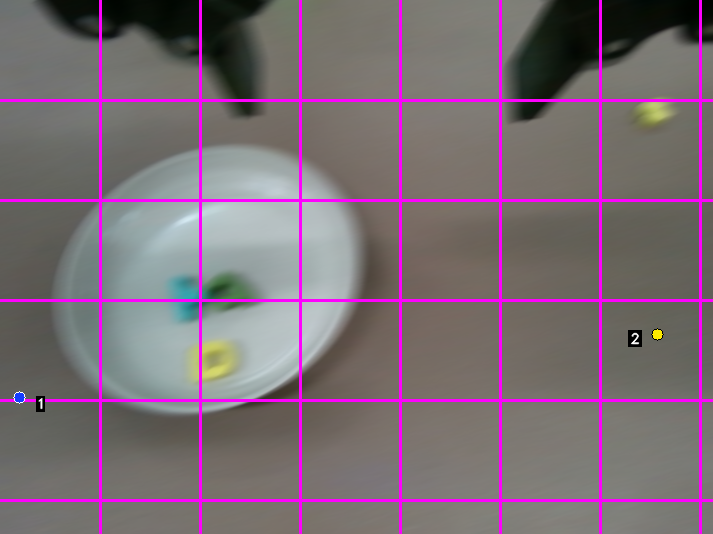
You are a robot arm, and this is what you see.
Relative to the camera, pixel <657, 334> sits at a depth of 11.6 inches.
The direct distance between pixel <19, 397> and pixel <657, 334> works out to 16.8 inches.
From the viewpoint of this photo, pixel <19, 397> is 10.8 inches away.
